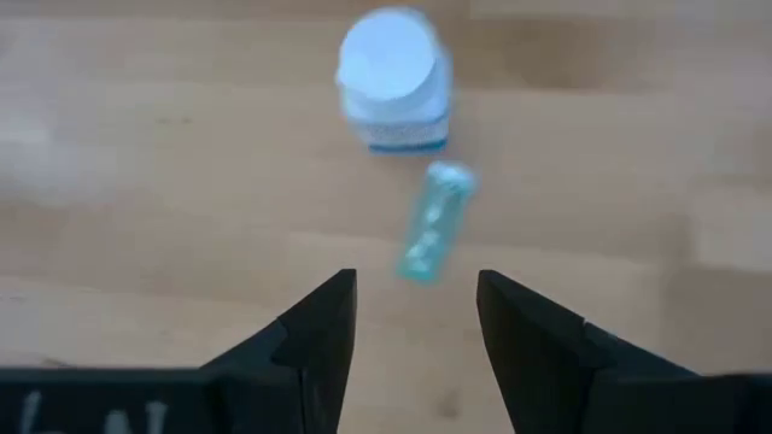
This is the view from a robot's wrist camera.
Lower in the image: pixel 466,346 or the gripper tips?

pixel 466,346

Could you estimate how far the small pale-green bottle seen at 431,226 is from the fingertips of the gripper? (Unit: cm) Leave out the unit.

11.2

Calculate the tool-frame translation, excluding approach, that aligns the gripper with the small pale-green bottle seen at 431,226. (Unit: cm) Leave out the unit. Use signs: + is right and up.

(1.5, -2.8)

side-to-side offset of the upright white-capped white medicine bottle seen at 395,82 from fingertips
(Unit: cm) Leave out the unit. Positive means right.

-0.7

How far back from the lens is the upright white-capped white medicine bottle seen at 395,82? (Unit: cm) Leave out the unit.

14.5

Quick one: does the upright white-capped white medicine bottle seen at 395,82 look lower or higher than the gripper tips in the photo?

higher

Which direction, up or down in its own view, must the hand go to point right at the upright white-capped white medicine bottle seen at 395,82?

up

